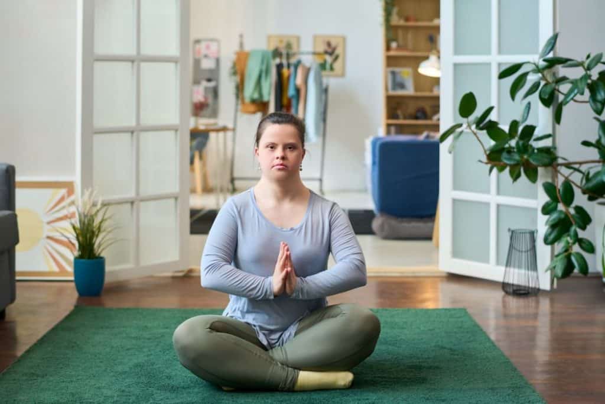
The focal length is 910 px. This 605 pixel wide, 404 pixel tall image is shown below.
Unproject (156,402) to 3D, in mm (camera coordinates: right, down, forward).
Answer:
(-471, 645, 2918)

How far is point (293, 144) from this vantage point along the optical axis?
3047 millimetres

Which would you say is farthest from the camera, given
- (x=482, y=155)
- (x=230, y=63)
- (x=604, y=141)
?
(x=230, y=63)

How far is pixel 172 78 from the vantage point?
5.24 metres

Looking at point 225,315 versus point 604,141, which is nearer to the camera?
point 225,315

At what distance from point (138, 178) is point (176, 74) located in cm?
64

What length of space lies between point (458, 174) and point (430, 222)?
1657 millimetres

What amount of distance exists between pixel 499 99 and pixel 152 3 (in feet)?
6.66

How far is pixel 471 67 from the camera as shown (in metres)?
5.19

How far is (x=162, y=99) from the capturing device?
17.1 feet

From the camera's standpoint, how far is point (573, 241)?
173 inches

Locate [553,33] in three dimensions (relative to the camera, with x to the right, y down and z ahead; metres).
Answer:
(1.30, -0.87, 4.68)

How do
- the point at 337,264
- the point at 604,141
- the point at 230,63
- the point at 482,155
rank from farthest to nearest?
1. the point at 230,63
2. the point at 482,155
3. the point at 604,141
4. the point at 337,264

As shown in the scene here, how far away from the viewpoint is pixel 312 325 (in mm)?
3068

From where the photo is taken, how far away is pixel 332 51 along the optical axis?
10.4 metres

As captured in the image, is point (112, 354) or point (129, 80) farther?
point (129, 80)

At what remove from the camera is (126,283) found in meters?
5.14

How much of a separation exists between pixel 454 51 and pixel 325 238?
97.0 inches

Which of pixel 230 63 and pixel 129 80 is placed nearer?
pixel 129 80

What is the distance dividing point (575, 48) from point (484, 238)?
1232mm

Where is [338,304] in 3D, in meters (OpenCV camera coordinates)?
(0.12, 0.35, 3.11)

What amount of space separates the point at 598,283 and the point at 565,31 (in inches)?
57.7

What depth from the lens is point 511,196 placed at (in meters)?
5.04
